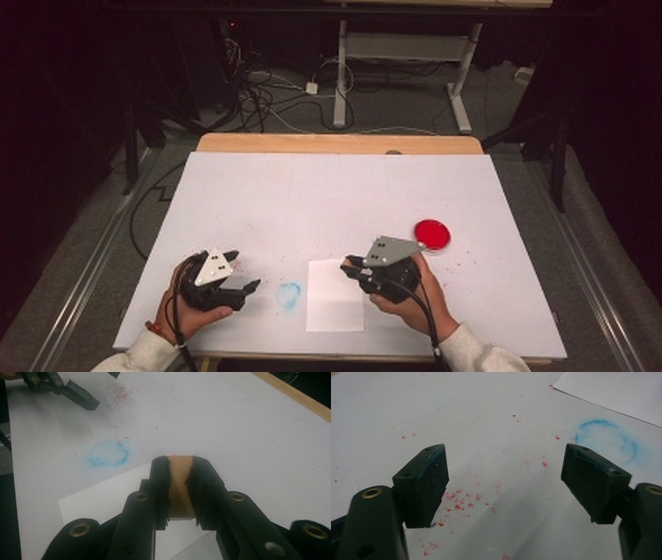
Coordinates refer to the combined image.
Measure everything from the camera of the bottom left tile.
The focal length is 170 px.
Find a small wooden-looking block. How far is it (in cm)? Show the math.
Position in the image: (180, 486)
Endpoints: (180, 456), (182, 519)
Span in pixels = √((182 − 180)² + (519 − 456)²) = 63 px
Real span ≈ 3.5 cm
Distance from the camera = focal length × real span ÷ span in pixels = 170 × 3.5 ÷ 63 = 9.4 cm
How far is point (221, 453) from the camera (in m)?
0.242
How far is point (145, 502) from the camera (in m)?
0.068
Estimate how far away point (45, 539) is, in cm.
15.6
